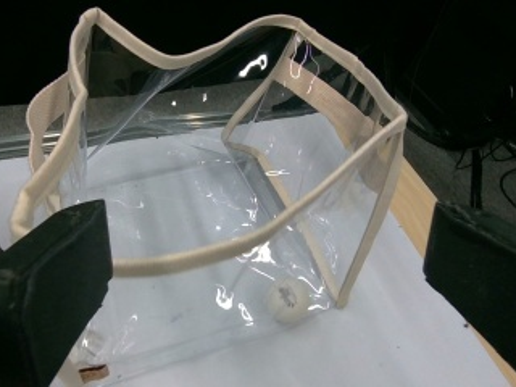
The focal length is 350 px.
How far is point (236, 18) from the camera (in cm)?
105.2
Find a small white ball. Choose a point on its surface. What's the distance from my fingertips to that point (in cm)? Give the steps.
Where the fingertips would meet: pixel (265, 213), depth ≈ 11.2 cm
Small white ball: pixel (287, 303), depth ≈ 33.7 cm
Ahead = object depth - fingertip depth = 33.7 - 11.2 = 22.5 cm
Right of the fingertips ≈ 3.9 cm
Down from the fingertips ≈ 10.0 cm
Distance = √(ahead² + right² + down²) = √(22.5² + 3.9² + 10.0²) = 24.9 cm
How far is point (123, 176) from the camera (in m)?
0.40
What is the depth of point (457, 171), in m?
1.40
